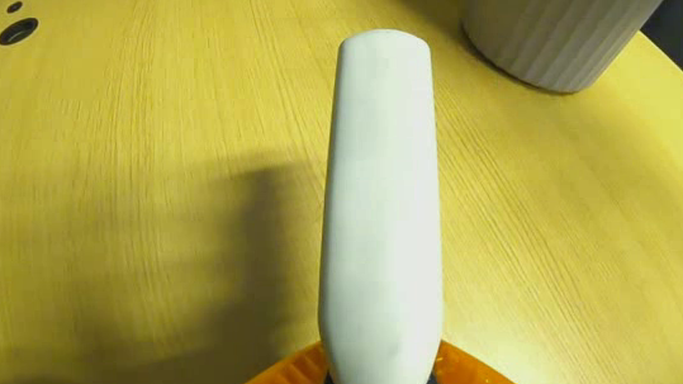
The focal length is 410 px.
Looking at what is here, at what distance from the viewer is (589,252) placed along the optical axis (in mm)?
275

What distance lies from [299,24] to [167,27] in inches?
5.34

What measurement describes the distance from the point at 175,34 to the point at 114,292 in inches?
10.72

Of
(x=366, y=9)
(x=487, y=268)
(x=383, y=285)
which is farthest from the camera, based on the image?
(x=366, y=9)

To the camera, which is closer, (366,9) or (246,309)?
(246,309)

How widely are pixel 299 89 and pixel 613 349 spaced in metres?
0.343

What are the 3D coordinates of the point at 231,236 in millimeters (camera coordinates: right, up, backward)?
(-69, -32, -247)

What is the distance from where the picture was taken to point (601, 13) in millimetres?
280

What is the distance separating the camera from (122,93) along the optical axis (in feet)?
0.970

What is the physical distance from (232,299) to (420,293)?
15.6 centimetres

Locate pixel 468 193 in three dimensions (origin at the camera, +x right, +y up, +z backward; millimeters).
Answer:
(94, -2, -291)

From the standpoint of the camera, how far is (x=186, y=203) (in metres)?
0.254

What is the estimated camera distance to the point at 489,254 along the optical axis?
266mm

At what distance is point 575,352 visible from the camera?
0.229 m

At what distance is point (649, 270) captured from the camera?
27.2 centimetres

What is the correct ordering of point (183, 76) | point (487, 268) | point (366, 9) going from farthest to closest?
point (366, 9) → point (183, 76) → point (487, 268)

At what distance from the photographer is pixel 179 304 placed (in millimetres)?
218

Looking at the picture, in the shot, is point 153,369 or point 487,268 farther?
point 487,268

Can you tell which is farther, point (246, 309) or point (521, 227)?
point (521, 227)

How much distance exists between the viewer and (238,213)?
256 millimetres

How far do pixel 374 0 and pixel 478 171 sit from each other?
0.272 metres

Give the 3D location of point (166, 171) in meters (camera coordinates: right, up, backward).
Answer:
(-0.122, 0.014, -0.264)

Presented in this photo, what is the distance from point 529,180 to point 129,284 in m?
0.305
